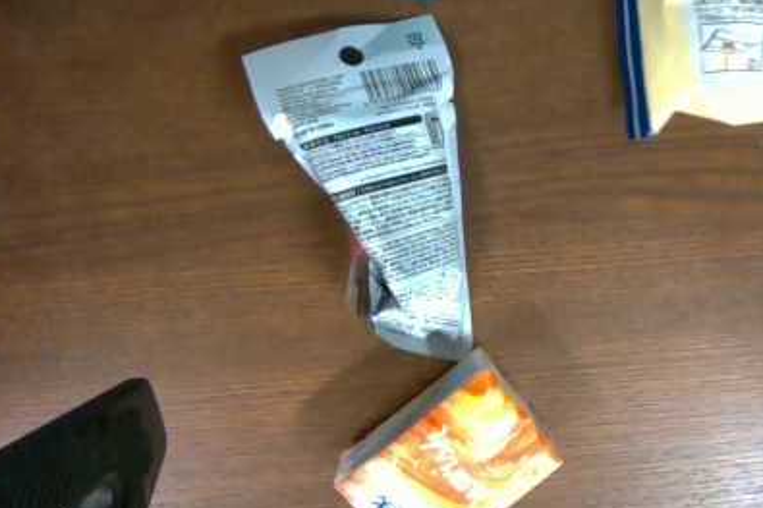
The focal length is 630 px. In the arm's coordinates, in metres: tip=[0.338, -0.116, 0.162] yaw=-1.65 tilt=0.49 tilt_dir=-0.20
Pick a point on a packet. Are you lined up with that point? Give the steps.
Packet: at (354, 84)
Going straight down, the gripper lands at: (447, 286)
Offset right in the image ~ -0.037 m
Offset up in the image ~ 0.077 m
Image right, in the arm's axes = (cos(yaw), sin(yaw)) = (cos(-1.65), sin(-1.65)) = (-0.079, -0.997)
Image up, in the arm's axes = (-sin(yaw), cos(yaw)) = (0.997, -0.079)
Move = offset right * image right + offset up * image up = -0.037 * (-0.079, -0.997) + 0.077 * (0.997, -0.079) = (0.080, 0.031) m
Goal = tip + move = (0.338, -0.116) + (0.080, 0.031) = (0.418, -0.085) m
Distance to move = sqrt(0.080**2 + 0.031**2) = 0.086 m
Lined up (within 0.02 m)? 0.086 >= 0.02, so no
